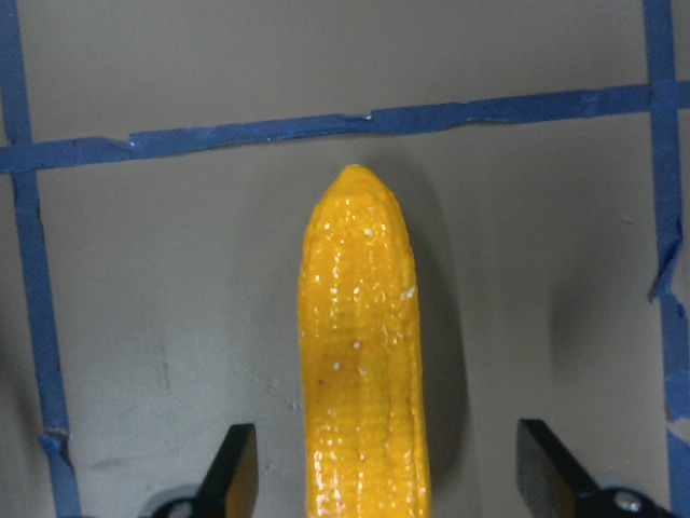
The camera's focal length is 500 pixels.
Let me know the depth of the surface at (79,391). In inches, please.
7.4 in
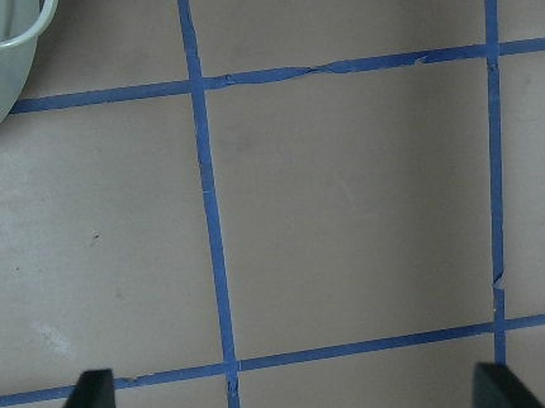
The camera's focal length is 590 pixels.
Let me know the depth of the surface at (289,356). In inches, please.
20.0 in
